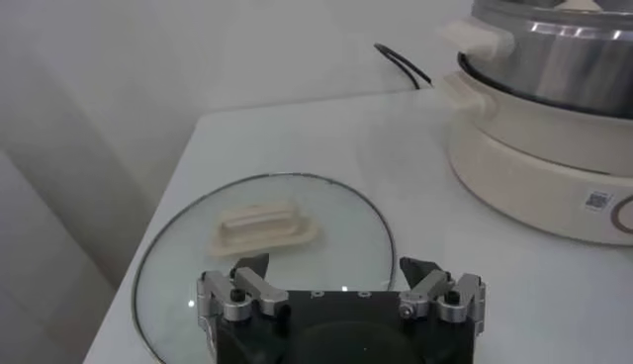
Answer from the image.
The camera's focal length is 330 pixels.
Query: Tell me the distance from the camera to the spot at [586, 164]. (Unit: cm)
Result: 29.5 cm
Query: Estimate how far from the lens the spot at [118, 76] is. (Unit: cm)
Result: 59.2 cm
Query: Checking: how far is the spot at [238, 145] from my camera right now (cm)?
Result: 55.2 cm
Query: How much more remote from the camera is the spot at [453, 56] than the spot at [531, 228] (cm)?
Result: 27.9 cm
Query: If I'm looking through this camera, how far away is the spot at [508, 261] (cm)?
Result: 33.5 cm
